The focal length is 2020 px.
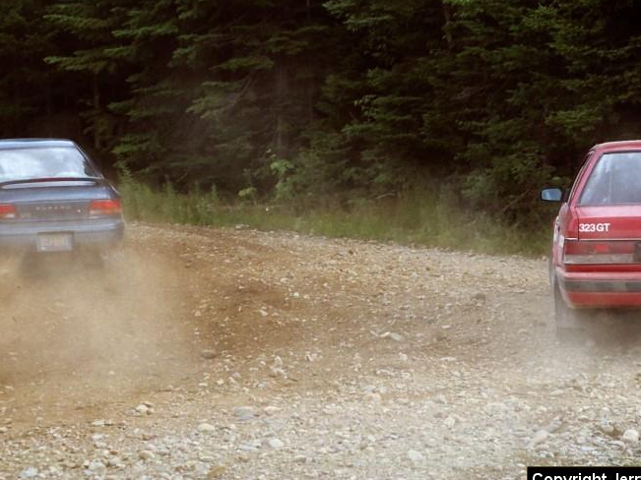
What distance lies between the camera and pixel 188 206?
140ft

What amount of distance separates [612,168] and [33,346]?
5.48 m

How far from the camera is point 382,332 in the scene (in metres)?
19.4

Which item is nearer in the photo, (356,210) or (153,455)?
(153,455)

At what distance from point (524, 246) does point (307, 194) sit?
44.5 ft

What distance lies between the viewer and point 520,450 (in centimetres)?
1194

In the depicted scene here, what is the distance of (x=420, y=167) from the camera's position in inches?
1532

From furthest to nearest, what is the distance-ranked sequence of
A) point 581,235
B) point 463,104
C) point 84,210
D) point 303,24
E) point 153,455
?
point 303,24
point 463,104
point 84,210
point 581,235
point 153,455

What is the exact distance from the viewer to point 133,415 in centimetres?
1388

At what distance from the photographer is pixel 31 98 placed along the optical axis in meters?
65.2

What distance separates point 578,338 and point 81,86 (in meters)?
47.6

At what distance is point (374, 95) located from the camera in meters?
39.7

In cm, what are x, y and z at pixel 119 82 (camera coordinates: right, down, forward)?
(-615, -484, 6193)

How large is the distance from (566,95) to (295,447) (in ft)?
65.6

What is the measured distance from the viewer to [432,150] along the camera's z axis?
129 feet

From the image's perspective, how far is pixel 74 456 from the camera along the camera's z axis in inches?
472

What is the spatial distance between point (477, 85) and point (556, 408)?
23422mm

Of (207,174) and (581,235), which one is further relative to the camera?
(207,174)

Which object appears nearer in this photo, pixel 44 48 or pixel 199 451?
pixel 199 451

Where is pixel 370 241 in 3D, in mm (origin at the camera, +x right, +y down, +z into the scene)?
(844, 25, 34016)

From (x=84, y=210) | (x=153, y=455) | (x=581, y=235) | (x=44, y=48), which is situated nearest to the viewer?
(x=153, y=455)

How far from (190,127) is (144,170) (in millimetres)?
1625

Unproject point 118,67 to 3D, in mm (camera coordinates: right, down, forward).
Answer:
(-5766, -4936, 57744)
